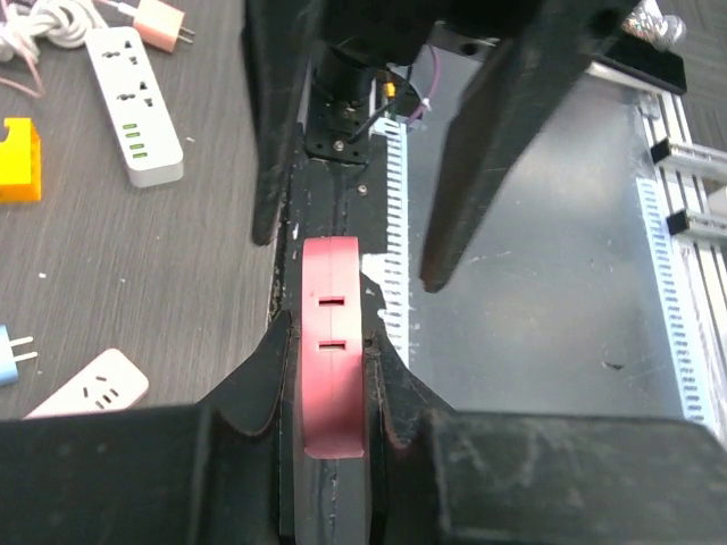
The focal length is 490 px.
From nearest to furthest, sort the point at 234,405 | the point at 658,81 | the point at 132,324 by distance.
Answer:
the point at 234,405
the point at 132,324
the point at 658,81

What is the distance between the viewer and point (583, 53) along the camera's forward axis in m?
0.12

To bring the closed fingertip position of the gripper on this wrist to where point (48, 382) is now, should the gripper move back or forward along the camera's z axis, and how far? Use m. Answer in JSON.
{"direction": "forward", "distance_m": 0.224}

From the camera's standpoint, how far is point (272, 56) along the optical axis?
11.7cm

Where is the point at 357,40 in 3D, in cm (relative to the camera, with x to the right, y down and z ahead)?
(-0.2, -8.2, 17.3)

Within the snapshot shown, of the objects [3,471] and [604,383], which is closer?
[3,471]

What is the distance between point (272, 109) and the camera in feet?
0.40

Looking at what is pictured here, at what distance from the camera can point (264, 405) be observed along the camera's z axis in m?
0.08

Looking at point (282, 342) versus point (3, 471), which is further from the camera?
point (282, 342)

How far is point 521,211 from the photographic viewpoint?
1.941 ft

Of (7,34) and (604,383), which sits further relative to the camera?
(604,383)

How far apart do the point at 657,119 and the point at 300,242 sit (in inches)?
23.65

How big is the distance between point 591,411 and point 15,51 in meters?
0.67

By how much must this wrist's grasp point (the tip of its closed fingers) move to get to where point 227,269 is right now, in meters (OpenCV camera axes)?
(-0.119, -0.021, 0.303)

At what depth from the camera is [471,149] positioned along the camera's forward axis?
13.6 cm

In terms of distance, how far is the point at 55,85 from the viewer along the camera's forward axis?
460 millimetres

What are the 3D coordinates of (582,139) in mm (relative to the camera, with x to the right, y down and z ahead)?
(297, -182, 675)

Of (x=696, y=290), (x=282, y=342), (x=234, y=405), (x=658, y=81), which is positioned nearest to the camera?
(x=234, y=405)

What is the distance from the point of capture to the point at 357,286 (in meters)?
0.14

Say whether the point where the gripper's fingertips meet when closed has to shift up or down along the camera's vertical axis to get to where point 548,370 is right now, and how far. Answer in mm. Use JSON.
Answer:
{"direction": "down", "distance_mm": 85}

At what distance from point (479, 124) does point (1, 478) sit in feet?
0.42

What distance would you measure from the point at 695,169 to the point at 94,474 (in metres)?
0.86

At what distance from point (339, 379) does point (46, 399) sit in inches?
13.69

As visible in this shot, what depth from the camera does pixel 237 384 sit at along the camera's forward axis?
0.09 m

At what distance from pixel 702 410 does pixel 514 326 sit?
0.26m

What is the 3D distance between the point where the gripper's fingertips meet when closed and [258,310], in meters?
0.31

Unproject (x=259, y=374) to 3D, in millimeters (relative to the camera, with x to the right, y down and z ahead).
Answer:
(-21, 20, 98)
